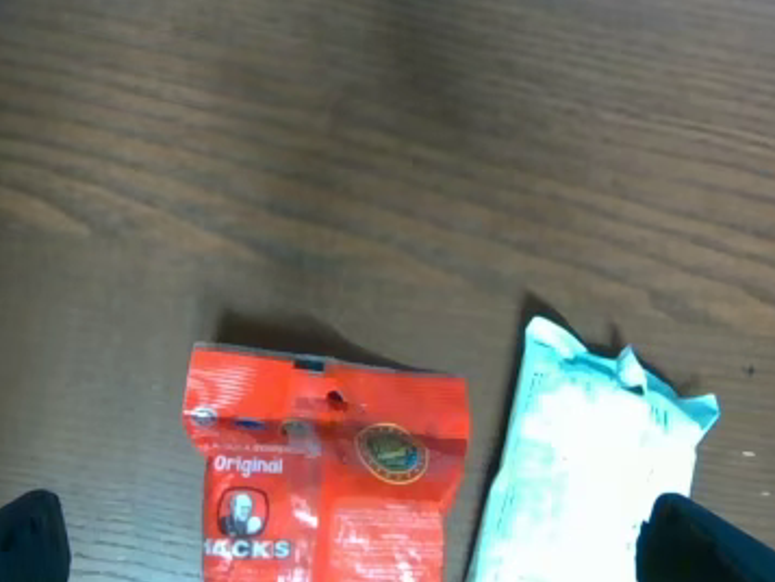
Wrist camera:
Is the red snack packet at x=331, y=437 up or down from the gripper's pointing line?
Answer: Down.
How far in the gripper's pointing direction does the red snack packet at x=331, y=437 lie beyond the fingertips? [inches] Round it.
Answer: 5 in.
